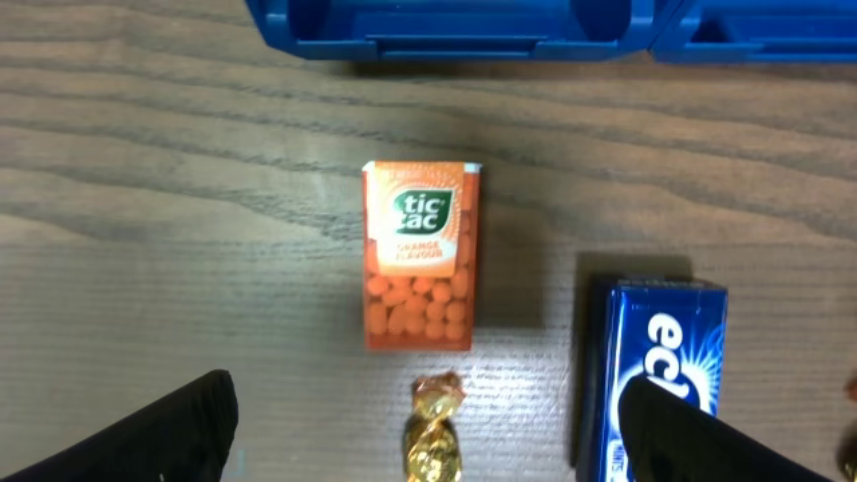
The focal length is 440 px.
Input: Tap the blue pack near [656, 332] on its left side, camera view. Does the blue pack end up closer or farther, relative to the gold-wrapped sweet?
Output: farther
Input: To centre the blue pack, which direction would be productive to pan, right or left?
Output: right
